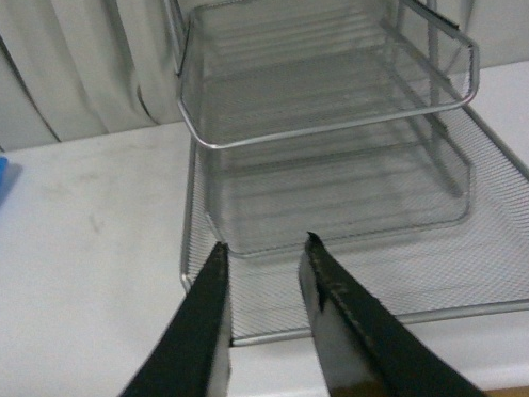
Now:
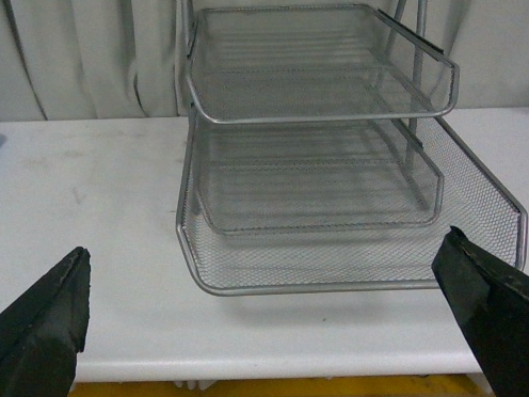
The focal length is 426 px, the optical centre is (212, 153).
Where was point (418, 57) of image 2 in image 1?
[432, 33]
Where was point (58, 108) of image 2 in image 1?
[68, 129]
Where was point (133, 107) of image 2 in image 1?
[141, 117]
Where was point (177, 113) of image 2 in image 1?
hidden
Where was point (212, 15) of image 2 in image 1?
[206, 12]
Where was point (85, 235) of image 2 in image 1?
[106, 267]
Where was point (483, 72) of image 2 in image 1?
[512, 24]
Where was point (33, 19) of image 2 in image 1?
[25, 48]
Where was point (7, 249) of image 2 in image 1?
[32, 291]
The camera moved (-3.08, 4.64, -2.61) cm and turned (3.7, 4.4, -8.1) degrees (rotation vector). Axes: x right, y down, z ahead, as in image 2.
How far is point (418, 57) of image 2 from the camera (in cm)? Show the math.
In image 1: (432, 33)
Lens distortion: small
Corrected for the turn = (432, 33) rotated by (-3.7, -4.4, 8.1) degrees = (401, 94)
Parallax in y = 94 - 57 = 37 px
Pixels from centre = 94 - 153 = -59 px
Depth = (focal length · move down - pixels from centre · move ahead) / parallax = (426 · 4.64 - (-59) · (-2.61)) / 37 = (1976.64 - 153.99) / 37 = 1822.65 / 37 = 49.3 cm
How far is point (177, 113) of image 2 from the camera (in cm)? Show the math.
In image 1: hidden, so can't triangulate
Estimated depth ≈ 74.6 cm
